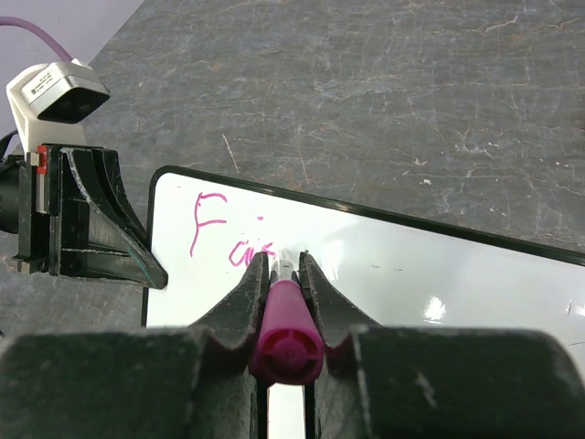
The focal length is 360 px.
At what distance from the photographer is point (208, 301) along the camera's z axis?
268 mm

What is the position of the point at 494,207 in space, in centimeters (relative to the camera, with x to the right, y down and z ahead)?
(19.0, -1.2, 33.0)

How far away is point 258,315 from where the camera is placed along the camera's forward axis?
0.088 m

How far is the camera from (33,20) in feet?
1.904

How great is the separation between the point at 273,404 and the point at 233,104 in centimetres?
37.0

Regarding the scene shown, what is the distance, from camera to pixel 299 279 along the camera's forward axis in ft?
0.404

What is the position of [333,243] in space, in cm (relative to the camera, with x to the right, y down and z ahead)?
(2.5, 1.4, 21.2)

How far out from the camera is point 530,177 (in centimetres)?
33.3

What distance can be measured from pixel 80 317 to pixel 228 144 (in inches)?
10.30

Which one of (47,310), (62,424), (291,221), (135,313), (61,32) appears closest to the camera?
(62,424)

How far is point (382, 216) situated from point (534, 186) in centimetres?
22.0

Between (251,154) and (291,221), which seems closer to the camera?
(291,221)

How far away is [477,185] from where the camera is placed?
1.126 feet

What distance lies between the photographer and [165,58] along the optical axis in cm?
56.4

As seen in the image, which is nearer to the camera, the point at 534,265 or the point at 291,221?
the point at 534,265

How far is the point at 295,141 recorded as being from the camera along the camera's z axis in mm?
424

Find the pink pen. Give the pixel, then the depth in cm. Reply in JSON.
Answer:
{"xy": [286, 334], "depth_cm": 7.4}

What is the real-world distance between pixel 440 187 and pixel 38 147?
1.126ft
